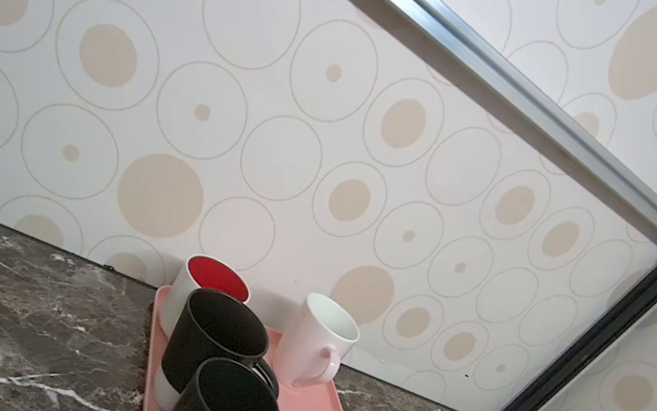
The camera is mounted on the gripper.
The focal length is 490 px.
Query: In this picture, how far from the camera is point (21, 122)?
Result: About 20.5 inches from the camera.
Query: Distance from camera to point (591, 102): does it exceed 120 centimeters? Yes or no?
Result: No
